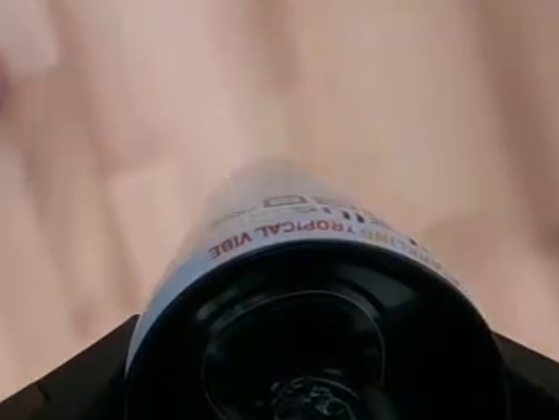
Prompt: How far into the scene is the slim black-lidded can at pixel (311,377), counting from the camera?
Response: 76 millimeters

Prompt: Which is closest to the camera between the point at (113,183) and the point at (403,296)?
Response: the point at (403,296)

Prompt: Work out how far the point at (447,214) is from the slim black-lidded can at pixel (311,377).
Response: 288 millimeters

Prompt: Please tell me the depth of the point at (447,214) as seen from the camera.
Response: 345 millimeters

